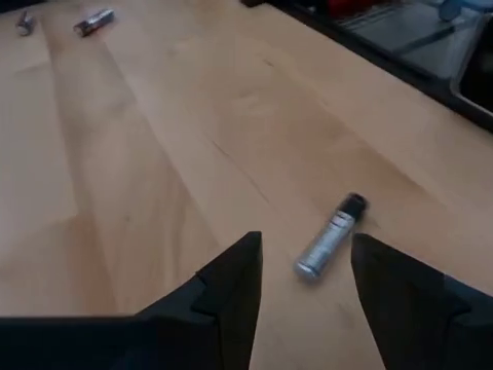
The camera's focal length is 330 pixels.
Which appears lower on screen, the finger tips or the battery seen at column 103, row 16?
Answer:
The finger tips.
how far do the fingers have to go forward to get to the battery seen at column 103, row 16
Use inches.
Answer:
9.9 inches forward.
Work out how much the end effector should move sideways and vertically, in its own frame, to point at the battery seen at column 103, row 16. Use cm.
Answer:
17.4 centimeters to the left / 10.2 centimeters up.
